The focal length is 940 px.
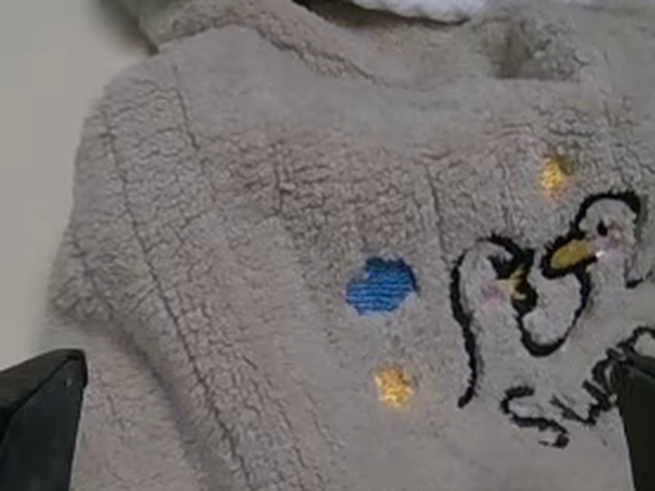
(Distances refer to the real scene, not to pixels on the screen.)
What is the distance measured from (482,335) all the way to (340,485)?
1.66 inches

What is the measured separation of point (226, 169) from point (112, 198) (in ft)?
0.070

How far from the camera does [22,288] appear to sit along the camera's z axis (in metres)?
0.199

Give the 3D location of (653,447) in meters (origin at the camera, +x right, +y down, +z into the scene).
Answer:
(0.038, 0.024, 0.112)

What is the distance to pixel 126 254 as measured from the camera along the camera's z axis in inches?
6.36

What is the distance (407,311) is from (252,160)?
0.040 meters

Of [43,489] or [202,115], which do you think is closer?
[43,489]

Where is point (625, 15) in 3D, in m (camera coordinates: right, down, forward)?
(0.075, -0.058, 0.246)

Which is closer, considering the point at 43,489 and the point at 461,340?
the point at 43,489

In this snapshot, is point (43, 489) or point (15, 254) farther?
point (15, 254)

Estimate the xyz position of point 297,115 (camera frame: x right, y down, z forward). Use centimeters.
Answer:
(-0.5, -2.3, 16.6)

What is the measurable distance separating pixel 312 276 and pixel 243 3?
105 mm

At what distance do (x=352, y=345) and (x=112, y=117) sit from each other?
0.196 feet

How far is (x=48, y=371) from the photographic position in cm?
11.1

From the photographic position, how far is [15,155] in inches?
8.99

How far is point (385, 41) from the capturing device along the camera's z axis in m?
0.252

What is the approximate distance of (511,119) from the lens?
0.174m

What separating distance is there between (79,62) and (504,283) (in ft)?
0.459

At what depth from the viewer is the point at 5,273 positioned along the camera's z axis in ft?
0.661

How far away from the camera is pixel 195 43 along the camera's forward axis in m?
0.179

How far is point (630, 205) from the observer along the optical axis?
18.9 centimetres
